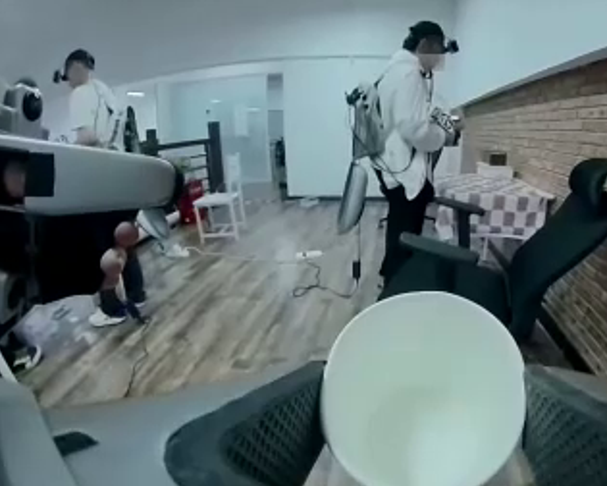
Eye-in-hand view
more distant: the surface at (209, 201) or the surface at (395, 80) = The surface at (209, 201).
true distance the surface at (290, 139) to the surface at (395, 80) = 10.4ft.
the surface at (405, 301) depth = 0.3ft.
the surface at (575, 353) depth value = 3.0ft.
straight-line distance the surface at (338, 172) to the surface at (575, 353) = 12.0ft.
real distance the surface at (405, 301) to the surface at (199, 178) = 15.0ft.
